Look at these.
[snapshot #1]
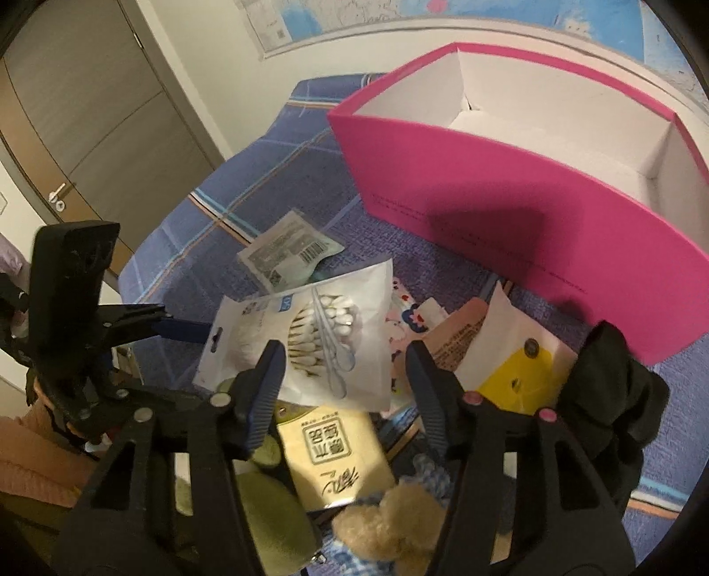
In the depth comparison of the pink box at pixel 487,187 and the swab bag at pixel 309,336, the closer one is the pink box.
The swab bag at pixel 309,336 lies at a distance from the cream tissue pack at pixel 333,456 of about 0.071 m.
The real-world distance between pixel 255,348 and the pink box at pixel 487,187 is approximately 0.170 m.
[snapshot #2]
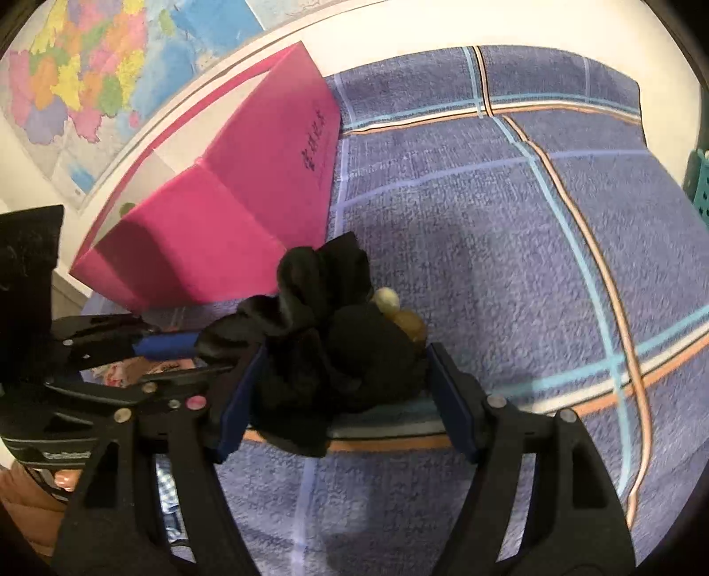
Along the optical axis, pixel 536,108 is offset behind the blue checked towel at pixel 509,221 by 0.086 m.
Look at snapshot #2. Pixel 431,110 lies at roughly 0.258 m from the camera.
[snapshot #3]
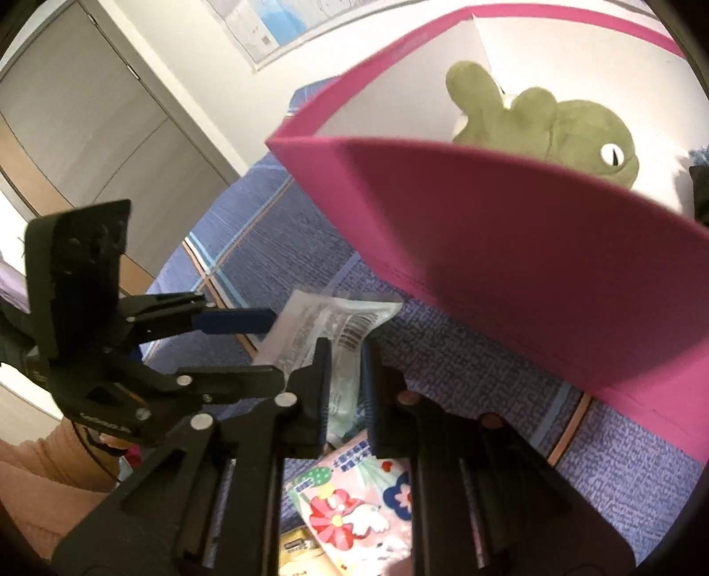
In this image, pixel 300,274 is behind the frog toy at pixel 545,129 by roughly 0.108 m.
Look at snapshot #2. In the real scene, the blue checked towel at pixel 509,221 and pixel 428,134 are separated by 0.121 m, point to point.
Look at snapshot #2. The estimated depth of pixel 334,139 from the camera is 0.241 m.
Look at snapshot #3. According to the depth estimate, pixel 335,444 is 0.114 m from the camera.
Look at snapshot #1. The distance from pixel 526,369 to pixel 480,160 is 0.104 m.
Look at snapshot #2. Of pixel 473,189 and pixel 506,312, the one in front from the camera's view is pixel 506,312.
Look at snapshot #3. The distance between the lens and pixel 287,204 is 0.269 m.
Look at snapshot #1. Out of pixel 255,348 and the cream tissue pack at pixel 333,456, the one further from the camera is pixel 255,348.
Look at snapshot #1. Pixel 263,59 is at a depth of 0.502 m.
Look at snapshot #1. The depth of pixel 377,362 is 0.137 m.
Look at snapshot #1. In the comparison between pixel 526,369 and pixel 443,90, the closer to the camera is pixel 526,369.
